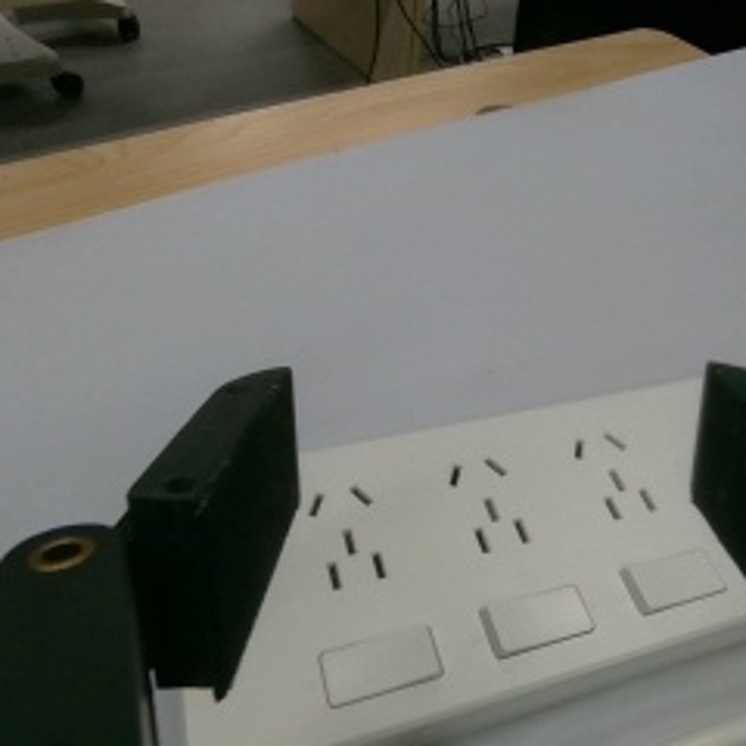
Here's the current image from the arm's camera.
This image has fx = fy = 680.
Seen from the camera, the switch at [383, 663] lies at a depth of 0.170m.
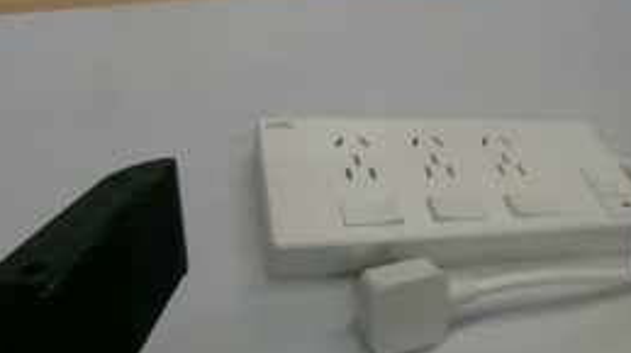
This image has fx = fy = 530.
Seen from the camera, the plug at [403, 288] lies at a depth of 0.212m.
